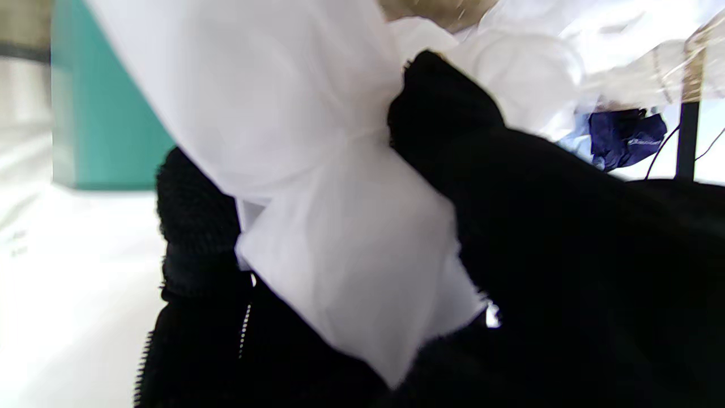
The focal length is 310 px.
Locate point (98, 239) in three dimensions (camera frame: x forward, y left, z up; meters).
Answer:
(0.456, 0.377, -0.056)

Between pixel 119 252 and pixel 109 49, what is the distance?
42.9 centimetres

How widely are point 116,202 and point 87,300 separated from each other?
0.491ft

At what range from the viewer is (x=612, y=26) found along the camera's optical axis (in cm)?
26.1

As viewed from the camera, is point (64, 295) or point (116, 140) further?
point (64, 295)

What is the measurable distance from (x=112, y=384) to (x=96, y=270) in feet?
0.612

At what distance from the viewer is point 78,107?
0.153m

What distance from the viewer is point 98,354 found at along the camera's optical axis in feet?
1.534

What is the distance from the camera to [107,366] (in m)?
0.474

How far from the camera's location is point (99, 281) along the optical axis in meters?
0.461

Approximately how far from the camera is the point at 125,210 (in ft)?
1.556

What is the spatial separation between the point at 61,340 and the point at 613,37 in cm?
76.5

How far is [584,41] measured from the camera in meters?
0.287

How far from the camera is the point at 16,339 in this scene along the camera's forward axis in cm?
40.8

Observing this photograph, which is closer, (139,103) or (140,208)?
(139,103)

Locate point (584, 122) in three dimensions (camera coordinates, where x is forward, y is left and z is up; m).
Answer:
(1.040, -0.789, 0.271)

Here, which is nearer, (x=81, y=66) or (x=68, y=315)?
(x=81, y=66)

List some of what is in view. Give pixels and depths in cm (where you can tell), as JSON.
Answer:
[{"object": "glove", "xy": [318, 186]}, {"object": "container", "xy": [97, 119], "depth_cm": 15.2}]
